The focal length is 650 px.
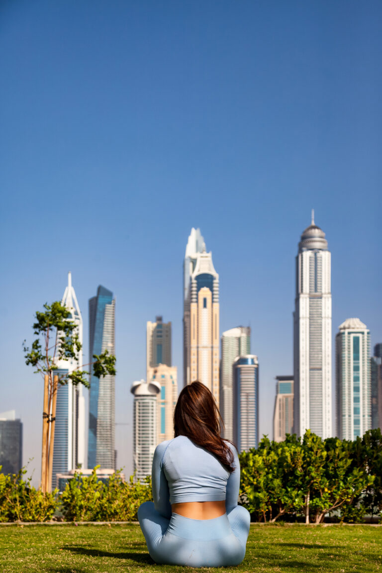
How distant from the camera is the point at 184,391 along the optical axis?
3.54 metres

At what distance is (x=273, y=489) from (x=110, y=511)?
1.93 metres

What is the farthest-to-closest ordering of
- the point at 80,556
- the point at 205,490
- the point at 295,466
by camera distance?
1. the point at 295,466
2. the point at 80,556
3. the point at 205,490

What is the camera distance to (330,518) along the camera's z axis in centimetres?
747

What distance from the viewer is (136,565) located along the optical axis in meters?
3.72

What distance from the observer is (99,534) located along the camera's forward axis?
5.96 metres

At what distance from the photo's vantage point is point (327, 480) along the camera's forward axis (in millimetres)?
7145

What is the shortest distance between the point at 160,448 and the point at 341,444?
4.30 meters

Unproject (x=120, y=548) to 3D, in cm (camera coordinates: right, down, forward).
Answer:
(-53, 197, 490)

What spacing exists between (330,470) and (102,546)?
304 centimetres

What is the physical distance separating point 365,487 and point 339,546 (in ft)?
7.41

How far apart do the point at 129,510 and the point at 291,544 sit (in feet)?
9.12

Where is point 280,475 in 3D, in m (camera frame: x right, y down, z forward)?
(0.99, 2.08, 7.17)

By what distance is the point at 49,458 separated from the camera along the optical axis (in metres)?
9.21

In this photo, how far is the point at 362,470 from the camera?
7254 millimetres

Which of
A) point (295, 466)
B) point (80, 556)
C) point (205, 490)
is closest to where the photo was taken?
point (205, 490)

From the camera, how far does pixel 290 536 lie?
5859 millimetres

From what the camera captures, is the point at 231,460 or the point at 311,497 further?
the point at 311,497

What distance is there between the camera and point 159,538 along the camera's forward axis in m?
3.55

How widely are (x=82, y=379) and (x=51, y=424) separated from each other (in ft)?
3.17

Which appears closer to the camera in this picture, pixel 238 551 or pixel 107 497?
pixel 238 551

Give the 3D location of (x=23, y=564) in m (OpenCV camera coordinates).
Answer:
(-1.03, 1.71, 4.00)

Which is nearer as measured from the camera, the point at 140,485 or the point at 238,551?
the point at 238,551
